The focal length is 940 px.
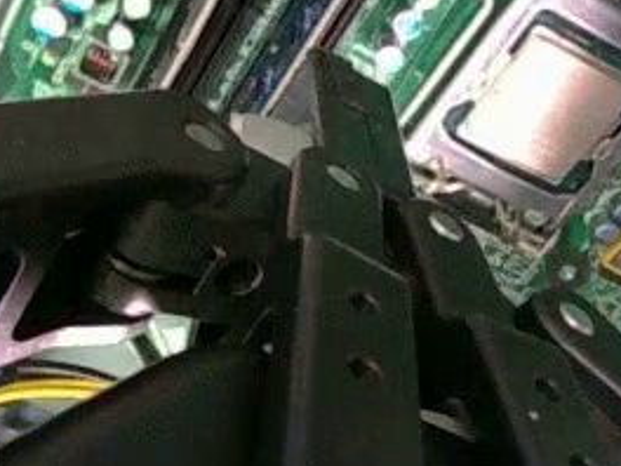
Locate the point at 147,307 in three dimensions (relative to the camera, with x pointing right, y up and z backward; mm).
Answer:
(-20, -9, -113)

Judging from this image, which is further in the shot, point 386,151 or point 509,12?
point 509,12

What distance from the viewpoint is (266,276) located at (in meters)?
0.111

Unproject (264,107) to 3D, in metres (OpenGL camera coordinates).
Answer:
(-0.011, 0.030, -0.220)

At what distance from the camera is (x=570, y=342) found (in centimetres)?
11.9

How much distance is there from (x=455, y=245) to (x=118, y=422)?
66 mm

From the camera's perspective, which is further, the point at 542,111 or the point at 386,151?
the point at 542,111

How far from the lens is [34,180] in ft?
0.308

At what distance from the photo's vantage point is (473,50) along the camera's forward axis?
0.212 metres

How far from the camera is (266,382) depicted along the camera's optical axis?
0.284 ft

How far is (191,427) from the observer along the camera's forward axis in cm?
8.0

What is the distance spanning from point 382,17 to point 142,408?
14.9 cm

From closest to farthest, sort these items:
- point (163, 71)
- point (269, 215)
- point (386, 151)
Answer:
1. point (269, 215)
2. point (386, 151)
3. point (163, 71)

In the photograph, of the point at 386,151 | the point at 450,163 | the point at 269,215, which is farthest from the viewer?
the point at 450,163

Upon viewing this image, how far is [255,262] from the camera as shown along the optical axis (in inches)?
4.58

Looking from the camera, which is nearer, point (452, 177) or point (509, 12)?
point (509, 12)

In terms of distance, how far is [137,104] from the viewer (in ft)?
0.387

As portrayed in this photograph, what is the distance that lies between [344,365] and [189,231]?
0.039m

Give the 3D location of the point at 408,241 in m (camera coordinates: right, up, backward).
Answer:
(0.013, -0.001, -0.126)

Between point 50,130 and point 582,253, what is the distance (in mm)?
177

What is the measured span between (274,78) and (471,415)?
131 millimetres

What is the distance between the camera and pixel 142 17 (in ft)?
0.655
